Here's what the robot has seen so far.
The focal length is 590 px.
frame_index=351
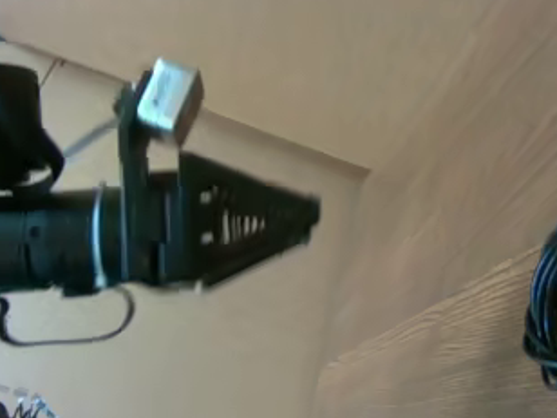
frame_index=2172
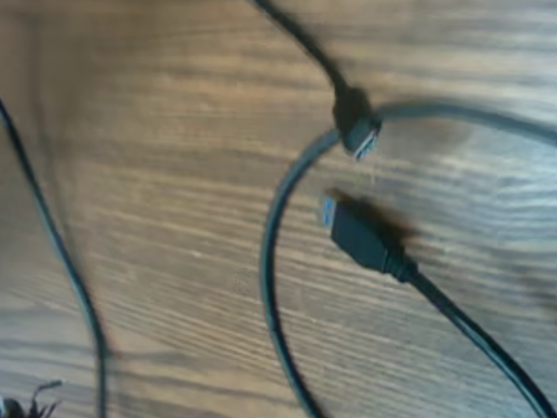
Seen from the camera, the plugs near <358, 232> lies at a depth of 8 inches.
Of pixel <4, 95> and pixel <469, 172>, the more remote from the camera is pixel <4, 95>.
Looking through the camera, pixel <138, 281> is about 11 inches away.
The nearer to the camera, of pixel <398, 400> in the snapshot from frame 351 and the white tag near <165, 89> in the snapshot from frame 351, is the white tag near <165, 89> in the snapshot from frame 351.
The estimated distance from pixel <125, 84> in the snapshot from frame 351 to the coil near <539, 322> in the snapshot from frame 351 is 37 inches.
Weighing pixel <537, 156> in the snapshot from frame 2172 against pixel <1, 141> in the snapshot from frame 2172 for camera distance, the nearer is pixel <537, 156> in the snapshot from frame 2172.
